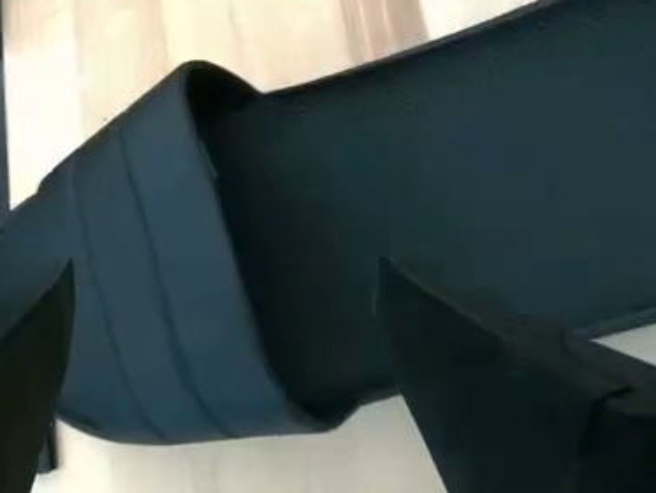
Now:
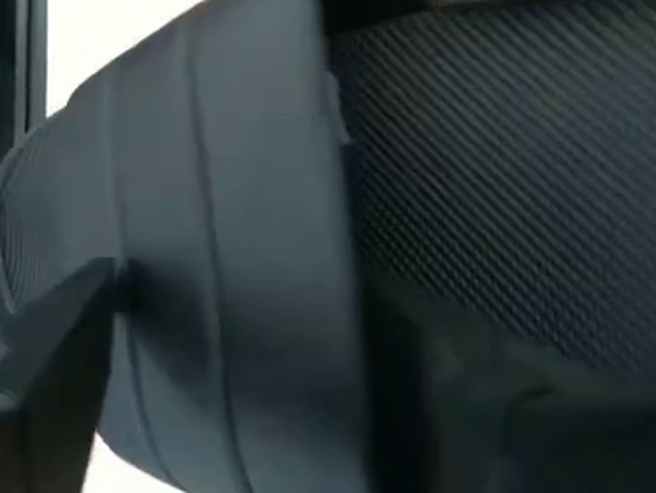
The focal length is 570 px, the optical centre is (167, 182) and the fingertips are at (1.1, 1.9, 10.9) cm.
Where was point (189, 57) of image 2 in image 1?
[122, 147]
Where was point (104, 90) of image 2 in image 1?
[73, 177]
